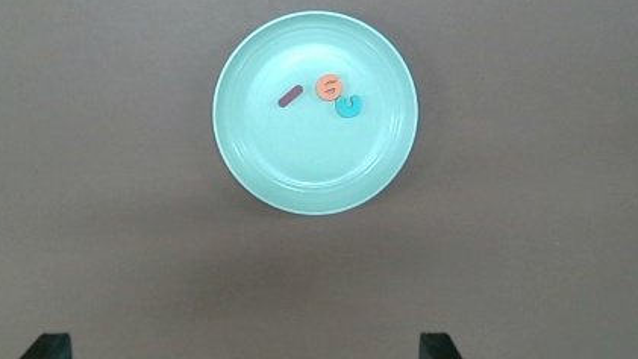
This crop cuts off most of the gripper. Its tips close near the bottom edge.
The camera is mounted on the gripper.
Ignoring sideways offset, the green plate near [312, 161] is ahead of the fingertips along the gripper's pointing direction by 0.424 meters.
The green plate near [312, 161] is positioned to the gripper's right.
